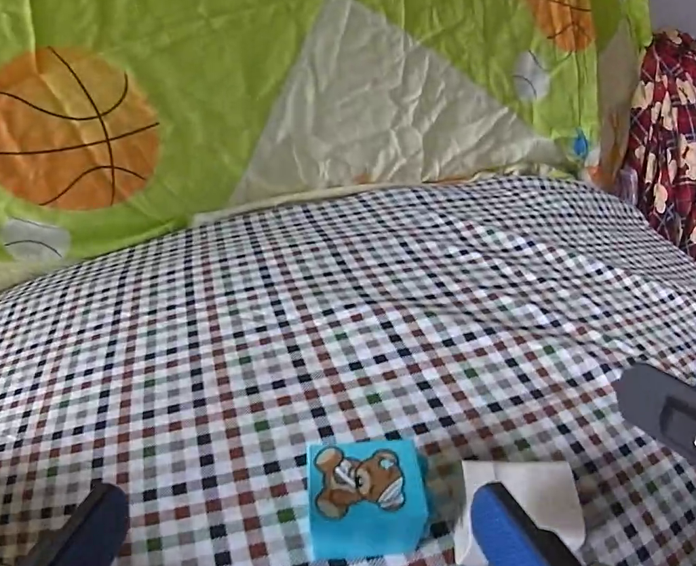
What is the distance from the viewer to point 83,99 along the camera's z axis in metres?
0.257

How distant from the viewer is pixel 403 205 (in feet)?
1.303

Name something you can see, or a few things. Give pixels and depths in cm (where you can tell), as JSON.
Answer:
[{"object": "white plug charger", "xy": [523, 502]}, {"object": "checked sheet", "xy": [310, 326], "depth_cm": 24.3}]

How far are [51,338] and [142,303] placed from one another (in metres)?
0.075

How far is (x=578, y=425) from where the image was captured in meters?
0.175

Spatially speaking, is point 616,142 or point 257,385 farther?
point 616,142

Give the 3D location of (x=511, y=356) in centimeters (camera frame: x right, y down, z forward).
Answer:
(9.2, 3.7, 21.7)

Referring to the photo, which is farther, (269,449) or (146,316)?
(146,316)

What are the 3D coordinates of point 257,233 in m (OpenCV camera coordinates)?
(-0.078, -0.045, 0.359)

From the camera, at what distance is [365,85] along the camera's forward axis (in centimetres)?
36.3

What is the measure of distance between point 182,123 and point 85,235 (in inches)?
5.26

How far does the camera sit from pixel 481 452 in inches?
6.51

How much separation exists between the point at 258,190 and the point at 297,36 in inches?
5.92

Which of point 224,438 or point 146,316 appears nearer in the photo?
point 224,438

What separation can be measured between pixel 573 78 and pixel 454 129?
20.5 centimetres

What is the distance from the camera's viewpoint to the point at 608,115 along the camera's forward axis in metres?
0.529

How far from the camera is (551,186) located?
1.468ft

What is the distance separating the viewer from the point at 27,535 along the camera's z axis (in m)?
0.116
